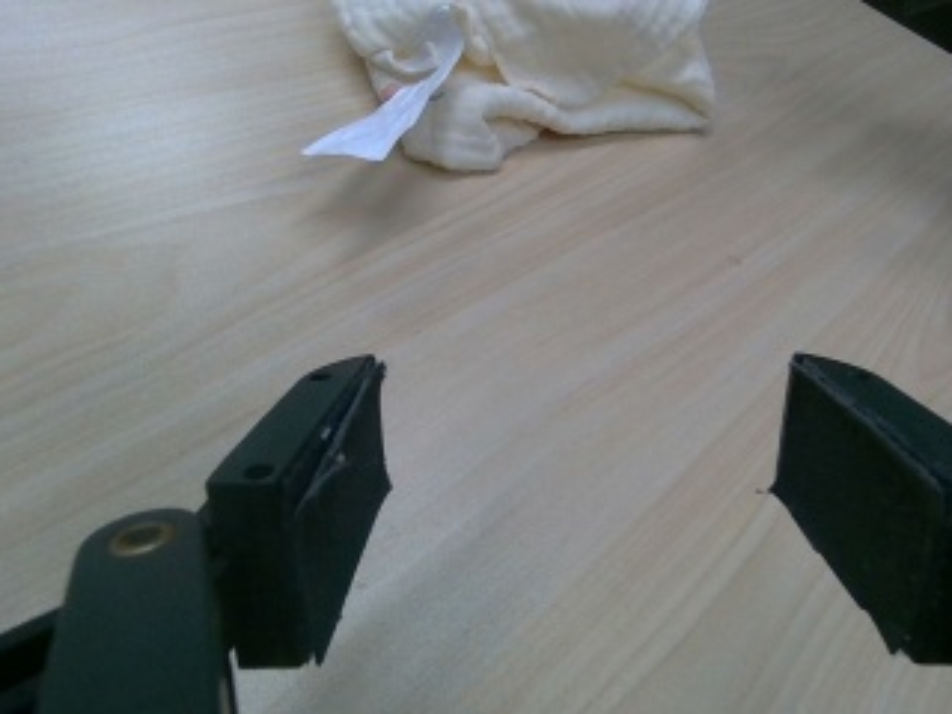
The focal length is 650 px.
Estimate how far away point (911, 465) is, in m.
0.072
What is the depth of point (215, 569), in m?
0.063
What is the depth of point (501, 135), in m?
0.262
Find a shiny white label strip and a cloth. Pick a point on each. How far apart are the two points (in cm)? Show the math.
Shiny white label strip: pixel (364, 141), depth ≈ 21.2 cm
Cloth: pixel (575, 66), depth ≈ 26.9 cm
Difference in the image plane ≈ 9.0 cm
Depth difference = 26.9 − 21.2 = 5.7 cm
Total distance = √(difference in the image plane² + depth difference²) = √(9.0² + 5.7²) = 10.7 cm
